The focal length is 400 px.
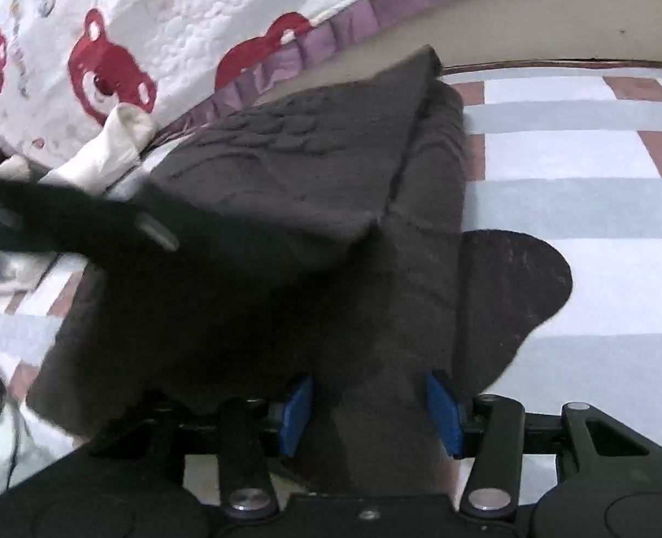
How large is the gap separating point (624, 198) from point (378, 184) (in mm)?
173

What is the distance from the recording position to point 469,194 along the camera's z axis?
0.899ft

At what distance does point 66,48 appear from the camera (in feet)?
1.879

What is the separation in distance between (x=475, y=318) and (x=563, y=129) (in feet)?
0.684

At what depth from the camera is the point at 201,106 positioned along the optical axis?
0.607m

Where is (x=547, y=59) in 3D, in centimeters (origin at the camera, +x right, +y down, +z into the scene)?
(25.6, -26.0, 39.5)

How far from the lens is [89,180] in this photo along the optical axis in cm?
56.8

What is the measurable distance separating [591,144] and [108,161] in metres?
0.670

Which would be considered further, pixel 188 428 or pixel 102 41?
pixel 102 41

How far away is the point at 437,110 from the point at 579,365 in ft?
0.679

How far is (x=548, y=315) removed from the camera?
18.9cm

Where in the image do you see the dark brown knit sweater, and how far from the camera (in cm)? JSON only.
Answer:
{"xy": [317, 197], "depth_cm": 21.4}

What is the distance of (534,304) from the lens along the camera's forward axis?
197mm

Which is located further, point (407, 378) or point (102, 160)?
point (102, 160)

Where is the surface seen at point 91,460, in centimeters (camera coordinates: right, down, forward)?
(-4.6, 3.5, 6.0)

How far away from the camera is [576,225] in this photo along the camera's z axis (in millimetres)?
220

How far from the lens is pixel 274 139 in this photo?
28.0cm

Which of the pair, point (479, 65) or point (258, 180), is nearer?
point (258, 180)
